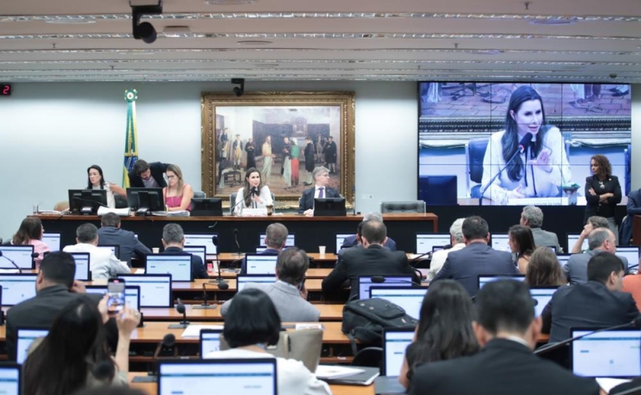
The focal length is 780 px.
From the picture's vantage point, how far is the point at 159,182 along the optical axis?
537 inches

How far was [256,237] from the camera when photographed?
1132 cm

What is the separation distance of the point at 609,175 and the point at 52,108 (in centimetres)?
1099

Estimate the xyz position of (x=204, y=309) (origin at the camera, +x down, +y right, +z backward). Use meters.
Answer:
(0.87, -0.90, -6.12)

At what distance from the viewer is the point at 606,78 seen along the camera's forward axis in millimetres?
15570

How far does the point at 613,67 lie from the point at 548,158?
2.56 meters

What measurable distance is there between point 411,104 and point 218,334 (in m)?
12.5

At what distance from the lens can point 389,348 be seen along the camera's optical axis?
13.8 feet

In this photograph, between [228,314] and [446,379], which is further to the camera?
[228,314]

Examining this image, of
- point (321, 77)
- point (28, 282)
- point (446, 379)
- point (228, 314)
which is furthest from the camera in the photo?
point (321, 77)

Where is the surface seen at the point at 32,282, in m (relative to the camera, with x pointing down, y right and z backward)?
(0.66, -2.25, -6.12)

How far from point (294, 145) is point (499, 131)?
4.15 metres

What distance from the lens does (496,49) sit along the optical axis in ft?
38.7

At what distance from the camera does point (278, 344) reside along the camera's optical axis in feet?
11.9

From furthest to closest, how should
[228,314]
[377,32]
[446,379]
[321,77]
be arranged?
1. [321,77]
2. [377,32]
3. [228,314]
4. [446,379]

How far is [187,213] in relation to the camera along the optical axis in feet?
37.4

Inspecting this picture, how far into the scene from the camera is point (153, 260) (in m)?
7.21

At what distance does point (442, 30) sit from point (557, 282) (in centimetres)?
550

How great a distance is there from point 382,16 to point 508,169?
7.29 meters

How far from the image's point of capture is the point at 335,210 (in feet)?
37.3

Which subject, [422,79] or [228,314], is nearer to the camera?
[228,314]

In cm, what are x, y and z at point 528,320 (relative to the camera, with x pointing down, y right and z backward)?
(39, 67, -252)

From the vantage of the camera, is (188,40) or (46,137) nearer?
(188,40)
